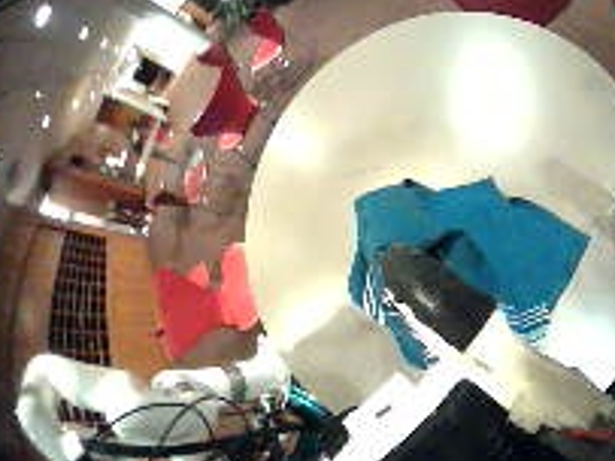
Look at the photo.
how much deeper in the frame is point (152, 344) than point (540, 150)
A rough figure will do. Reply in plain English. Just about 235 centimeters.
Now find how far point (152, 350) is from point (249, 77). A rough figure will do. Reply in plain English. Straight line: 381 centimeters.
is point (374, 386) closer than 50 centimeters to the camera Yes.
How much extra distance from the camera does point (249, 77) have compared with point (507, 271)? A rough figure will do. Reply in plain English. Depth difference is 248 centimeters.
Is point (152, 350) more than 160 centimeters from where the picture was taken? Yes.
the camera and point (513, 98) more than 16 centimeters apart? Yes.
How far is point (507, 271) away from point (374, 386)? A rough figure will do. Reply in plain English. About 28 centimeters apart.
